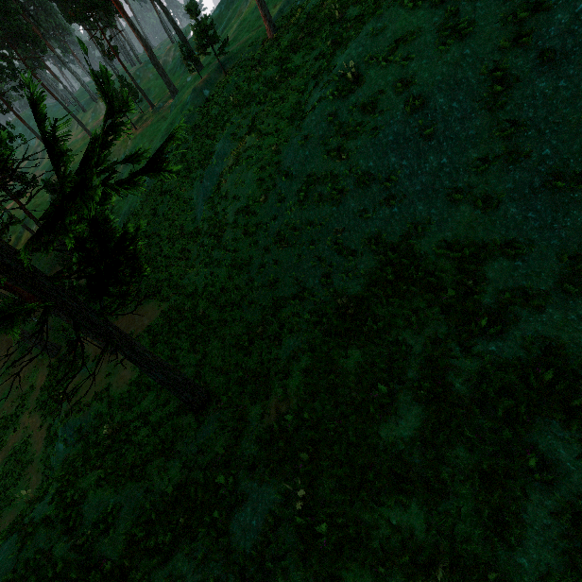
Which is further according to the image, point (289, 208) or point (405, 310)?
point (289, 208)

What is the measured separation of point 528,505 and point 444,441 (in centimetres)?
159

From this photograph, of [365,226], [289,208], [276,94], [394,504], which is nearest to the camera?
[394,504]

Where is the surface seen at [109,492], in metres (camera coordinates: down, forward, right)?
(7.11, 10.62, -6.42)

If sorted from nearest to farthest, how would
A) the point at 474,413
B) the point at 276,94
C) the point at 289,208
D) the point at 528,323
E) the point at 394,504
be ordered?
the point at 394,504
the point at 474,413
the point at 528,323
the point at 289,208
the point at 276,94

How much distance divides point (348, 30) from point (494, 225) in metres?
13.3

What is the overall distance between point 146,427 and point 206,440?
4.59 meters

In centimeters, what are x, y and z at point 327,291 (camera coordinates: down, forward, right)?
(2, 1176, 141)

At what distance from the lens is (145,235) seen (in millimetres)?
29439

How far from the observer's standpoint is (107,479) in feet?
36.7

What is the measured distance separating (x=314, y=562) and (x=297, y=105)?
19.5 m

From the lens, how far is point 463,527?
18.4ft

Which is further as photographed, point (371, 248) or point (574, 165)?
point (371, 248)

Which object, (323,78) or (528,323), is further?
(323,78)

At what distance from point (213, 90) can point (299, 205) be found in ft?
89.1

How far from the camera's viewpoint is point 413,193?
10.4 metres

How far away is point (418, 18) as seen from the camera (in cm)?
1094

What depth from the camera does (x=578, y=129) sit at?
7778 mm

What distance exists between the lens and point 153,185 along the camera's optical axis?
3256cm

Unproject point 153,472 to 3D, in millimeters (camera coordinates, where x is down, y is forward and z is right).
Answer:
(6715, 11132, -5079)

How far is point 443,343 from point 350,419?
3209 mm

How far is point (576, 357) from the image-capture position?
6607 mm

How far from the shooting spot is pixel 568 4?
311 inches
